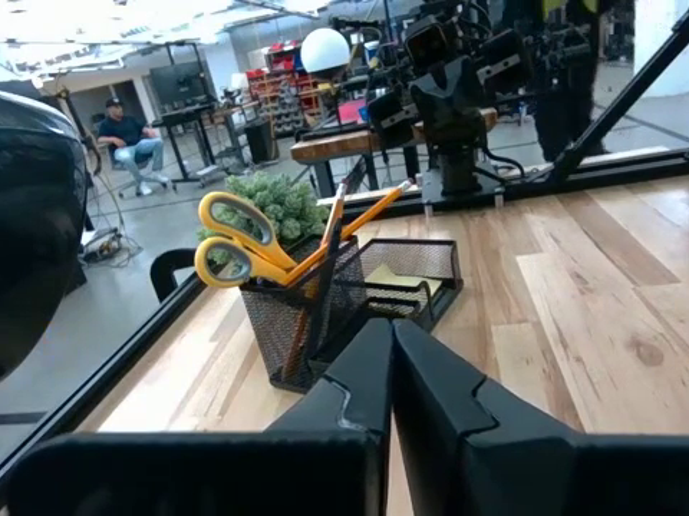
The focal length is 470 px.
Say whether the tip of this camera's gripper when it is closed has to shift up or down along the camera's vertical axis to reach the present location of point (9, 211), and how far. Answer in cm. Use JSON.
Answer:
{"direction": "up", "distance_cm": 3.8}

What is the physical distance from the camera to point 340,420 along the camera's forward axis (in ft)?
0.199

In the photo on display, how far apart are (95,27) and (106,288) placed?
8.483ft

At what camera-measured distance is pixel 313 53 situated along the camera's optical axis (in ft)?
6.735

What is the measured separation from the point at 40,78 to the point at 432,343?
538.3cm

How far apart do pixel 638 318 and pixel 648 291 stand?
0.161 ft

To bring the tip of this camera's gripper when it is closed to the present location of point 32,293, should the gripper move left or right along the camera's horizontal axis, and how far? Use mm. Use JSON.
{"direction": "left", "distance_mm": 135}

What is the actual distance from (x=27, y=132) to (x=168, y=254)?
0.505 m

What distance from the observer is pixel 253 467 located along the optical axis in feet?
0.113

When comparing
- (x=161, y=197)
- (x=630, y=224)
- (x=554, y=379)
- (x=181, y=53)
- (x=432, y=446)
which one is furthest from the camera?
(x=161, y=197)

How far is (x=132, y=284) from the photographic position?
3.441 metres

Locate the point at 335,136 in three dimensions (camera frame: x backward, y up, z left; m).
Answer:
(-1.928, 0.500, 0.037)

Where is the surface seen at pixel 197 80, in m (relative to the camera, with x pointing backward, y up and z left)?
(-4.608, 1.743, 1.444)

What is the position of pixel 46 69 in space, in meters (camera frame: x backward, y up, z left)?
(-4.347, 1.746, 2.753)

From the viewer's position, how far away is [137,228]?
14.703 ft

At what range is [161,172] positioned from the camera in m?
4.874

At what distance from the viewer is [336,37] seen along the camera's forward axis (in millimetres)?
2014

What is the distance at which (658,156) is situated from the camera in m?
0.694

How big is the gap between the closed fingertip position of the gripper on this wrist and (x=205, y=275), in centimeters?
25.4

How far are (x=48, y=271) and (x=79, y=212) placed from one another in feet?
0.088

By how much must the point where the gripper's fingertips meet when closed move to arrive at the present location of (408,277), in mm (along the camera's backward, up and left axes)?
(-439, -3, -63)

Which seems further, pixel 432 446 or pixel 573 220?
pixel 573 220

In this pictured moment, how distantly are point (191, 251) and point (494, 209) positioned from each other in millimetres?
446

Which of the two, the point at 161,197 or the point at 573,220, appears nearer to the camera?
the point at 573,220

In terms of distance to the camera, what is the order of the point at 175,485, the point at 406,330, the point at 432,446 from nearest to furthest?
the point at 175,485
the point at 432,446
the point at 406,330

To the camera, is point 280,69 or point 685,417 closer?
point 685,417

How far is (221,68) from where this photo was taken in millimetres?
4589
